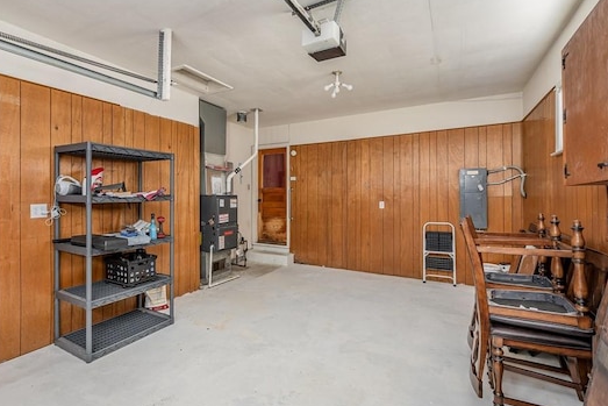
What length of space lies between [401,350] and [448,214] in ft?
9.32

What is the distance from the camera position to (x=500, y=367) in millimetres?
1893

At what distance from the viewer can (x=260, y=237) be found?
6553 mm

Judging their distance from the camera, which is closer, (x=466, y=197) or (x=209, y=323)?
(x=209, y=323)

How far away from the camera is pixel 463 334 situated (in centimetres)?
308

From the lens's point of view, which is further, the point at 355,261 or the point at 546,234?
the point at 355,261

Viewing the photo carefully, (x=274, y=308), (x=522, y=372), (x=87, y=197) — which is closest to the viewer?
(x=522, y=372)

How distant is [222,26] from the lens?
2.57 metres

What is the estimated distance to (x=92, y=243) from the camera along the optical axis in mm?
2488

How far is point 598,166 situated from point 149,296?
3.77 m

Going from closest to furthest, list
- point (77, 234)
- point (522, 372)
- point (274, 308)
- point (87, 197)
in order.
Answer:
point (522, 372) < point (87, 197) < point (77, 234) < point (274, 308)

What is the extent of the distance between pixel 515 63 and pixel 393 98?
4.95 feet

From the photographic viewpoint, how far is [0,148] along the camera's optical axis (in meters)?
2.30

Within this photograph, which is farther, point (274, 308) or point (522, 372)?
point (274, 308)

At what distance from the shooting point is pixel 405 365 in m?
2.50

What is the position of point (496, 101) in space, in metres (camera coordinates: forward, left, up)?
(4.64, -2.74, 1.46)

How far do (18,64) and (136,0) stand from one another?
124 centimetres

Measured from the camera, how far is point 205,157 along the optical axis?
4.56m

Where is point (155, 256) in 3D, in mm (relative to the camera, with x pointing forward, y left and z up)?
(2978, 1476, -526)

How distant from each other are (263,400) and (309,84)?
3.48 metres

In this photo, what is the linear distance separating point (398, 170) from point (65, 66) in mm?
4568

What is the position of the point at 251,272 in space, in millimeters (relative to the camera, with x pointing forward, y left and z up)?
(5308, 913, -1192)

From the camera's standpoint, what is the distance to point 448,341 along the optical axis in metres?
2.92
